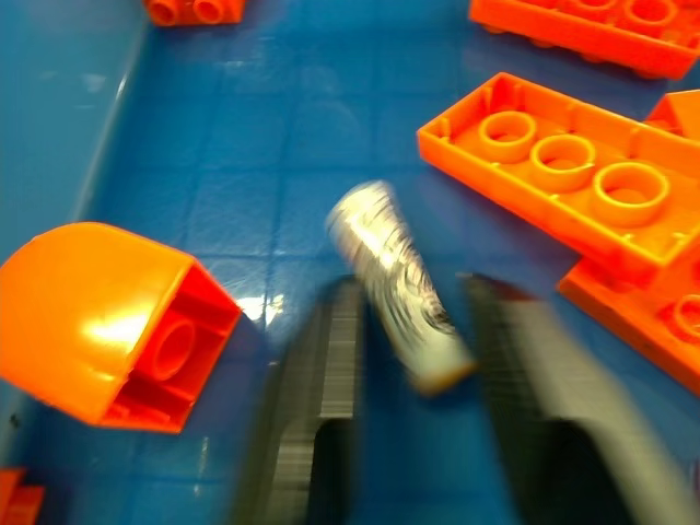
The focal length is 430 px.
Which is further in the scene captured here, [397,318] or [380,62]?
[380,62]

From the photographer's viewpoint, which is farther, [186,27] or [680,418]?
[186,27]

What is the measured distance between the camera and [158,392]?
0.089m

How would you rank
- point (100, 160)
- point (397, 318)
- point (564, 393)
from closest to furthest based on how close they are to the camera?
1. point (564, 393)
2. point (397, 318)
3. point (100, 160)

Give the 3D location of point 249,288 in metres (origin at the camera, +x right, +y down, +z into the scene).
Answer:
(-0.025, 0.007, 0.112)

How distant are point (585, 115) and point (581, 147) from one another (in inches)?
0.40

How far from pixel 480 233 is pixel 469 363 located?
41 millimetres

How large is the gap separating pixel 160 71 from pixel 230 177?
0.176 ft

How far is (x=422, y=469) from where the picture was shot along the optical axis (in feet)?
0.288

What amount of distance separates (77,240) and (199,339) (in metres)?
0.033

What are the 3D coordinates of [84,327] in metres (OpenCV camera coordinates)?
(-0.045, 0.011, 0.074)

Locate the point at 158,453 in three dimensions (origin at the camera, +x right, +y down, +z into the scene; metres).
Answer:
(-0.042, 0.043, 0.095)

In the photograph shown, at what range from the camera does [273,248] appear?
4.61 inches

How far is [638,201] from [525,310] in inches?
1.71

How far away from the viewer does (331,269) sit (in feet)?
0.374

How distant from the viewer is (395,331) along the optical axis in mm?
91

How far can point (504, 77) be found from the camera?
0.118 m

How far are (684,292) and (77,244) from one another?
0.125 meters

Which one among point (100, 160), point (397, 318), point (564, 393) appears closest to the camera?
point (564, 393)

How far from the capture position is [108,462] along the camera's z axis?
0.095 m

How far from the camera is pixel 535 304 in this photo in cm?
7.7

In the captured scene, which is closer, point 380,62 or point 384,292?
point 384,292

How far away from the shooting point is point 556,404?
0.198 feet
